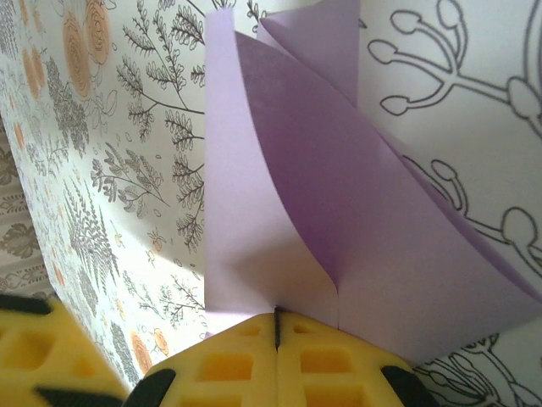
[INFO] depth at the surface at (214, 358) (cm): 6.9
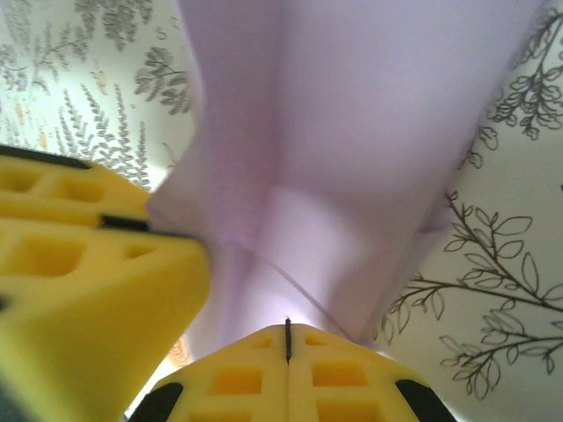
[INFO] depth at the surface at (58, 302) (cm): 4.9
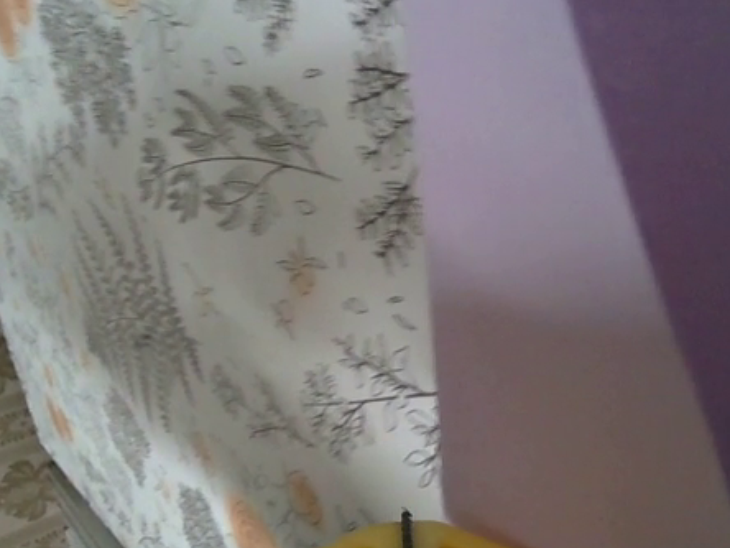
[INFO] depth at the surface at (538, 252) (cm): 8.1
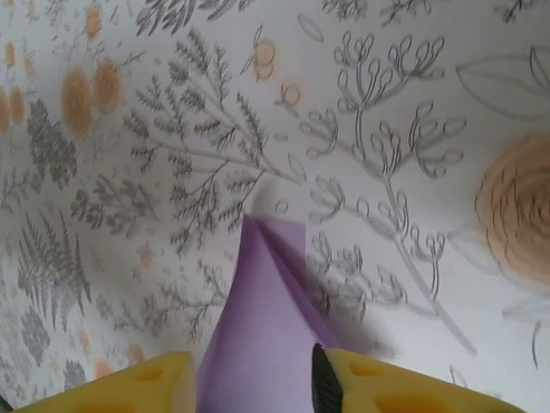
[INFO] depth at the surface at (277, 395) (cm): 17.9
